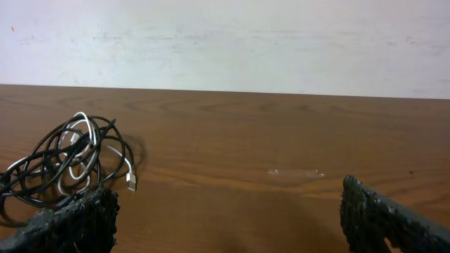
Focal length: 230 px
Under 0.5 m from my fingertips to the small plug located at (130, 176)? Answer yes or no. Yes.
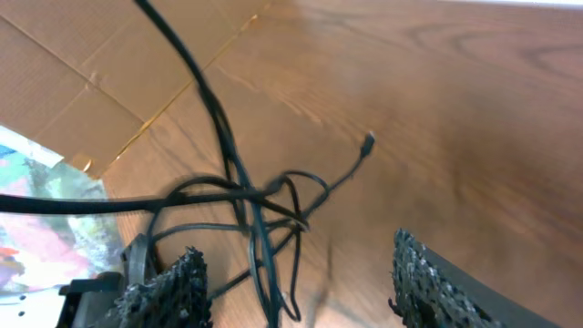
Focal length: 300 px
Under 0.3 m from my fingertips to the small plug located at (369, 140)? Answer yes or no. No.
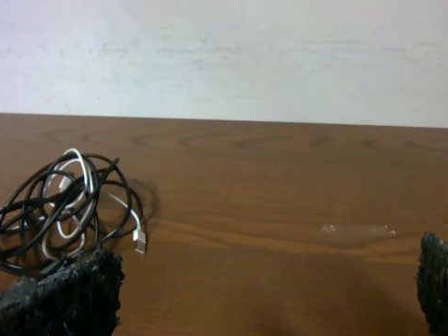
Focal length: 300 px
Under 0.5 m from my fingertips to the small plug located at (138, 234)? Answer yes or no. Yes.
